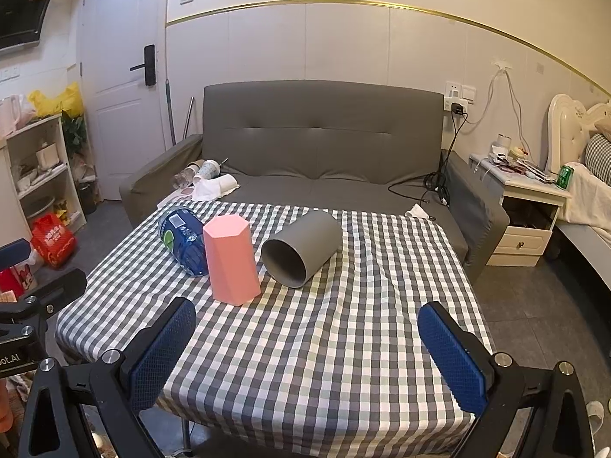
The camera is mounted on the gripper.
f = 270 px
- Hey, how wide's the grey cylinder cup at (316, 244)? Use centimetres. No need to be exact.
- 7 cm
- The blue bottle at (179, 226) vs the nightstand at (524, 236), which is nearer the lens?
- the blue bottle
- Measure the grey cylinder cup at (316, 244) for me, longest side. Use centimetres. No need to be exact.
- 12 cm
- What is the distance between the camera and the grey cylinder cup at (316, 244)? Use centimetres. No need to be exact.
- 33 cm
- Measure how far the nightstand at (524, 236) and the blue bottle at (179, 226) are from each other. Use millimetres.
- 1410 mm
